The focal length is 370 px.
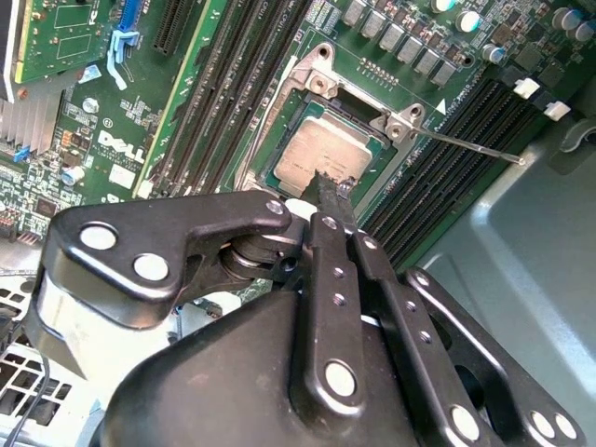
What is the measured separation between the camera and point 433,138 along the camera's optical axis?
0.582 ft

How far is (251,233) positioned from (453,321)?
0.06 metres

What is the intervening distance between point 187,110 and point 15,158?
0.319 feet

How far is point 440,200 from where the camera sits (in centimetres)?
21.4

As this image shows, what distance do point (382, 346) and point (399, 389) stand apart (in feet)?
0.04

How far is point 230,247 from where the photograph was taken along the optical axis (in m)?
0.11

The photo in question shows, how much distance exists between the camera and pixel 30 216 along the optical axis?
0.23 meters

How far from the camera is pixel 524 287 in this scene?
0.539 feet

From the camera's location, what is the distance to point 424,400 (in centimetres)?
6.8

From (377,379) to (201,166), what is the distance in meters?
0.16

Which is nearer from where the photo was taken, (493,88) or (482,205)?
(493,88)

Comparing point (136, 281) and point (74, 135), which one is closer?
point (136, 281)

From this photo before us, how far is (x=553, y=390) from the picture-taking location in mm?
133

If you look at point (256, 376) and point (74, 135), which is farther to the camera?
point (74, 135)

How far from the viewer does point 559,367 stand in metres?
0.14

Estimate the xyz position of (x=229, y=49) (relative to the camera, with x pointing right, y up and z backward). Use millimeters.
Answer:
(-32, 81, -174)

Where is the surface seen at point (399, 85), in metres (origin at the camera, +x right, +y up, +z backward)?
(0.051, 0.068, -0.183)
